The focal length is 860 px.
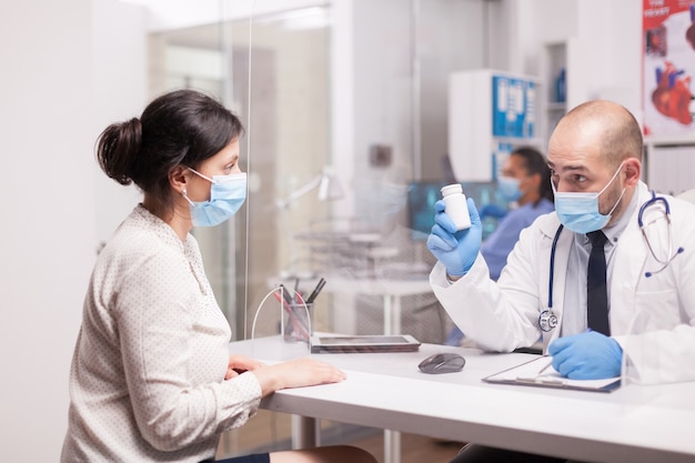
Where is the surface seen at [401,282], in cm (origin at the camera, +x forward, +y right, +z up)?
(396, 25, -24)

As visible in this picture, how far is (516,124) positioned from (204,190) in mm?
4082

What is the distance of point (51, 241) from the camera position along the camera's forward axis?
269cm

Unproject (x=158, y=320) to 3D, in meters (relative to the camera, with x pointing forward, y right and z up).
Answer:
(1.46, -0.32, -0.15)

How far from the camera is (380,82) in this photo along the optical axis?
5.34 metres

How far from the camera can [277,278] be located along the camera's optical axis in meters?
4.07

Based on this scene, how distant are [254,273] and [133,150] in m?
2.56

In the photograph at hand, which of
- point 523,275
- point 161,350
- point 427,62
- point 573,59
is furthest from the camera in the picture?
point 427,62

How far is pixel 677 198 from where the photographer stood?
184 cm

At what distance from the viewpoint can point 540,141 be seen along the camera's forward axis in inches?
222

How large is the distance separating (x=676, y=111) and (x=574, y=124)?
0.27 m

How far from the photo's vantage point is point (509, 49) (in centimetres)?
585

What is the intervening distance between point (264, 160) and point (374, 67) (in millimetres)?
1353

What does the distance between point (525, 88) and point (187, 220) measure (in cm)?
413

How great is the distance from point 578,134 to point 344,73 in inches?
127

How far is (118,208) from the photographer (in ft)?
11.2

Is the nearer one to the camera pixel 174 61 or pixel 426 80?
pixel 174 61

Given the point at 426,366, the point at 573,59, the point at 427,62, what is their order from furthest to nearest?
1. the point at 427,62
2. the point at 573,59
3. the point at 426,366

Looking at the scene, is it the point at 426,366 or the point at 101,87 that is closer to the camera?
the point at 426,366

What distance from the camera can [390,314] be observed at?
3.81 m

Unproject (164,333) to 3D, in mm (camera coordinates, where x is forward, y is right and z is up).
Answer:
(1456, -310, -173)

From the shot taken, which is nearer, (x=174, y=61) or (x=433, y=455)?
(x=433, y=455)

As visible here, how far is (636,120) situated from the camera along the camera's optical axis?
1.85 m
